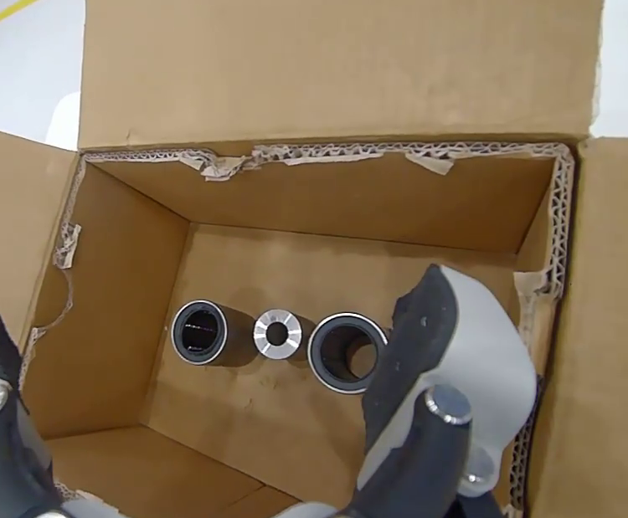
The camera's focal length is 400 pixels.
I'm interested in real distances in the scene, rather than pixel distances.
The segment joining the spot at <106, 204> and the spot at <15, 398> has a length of 26 centimetres.
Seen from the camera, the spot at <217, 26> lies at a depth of 22 centimetres.
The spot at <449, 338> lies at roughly 9 centimetres from the camera.
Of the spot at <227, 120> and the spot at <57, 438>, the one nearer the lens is the spot at <227, 120>.
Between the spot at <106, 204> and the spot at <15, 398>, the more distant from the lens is the spot at <106, 204>.
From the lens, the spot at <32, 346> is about 24 centimetres away.
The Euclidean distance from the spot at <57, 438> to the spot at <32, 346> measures 9 centimetres.
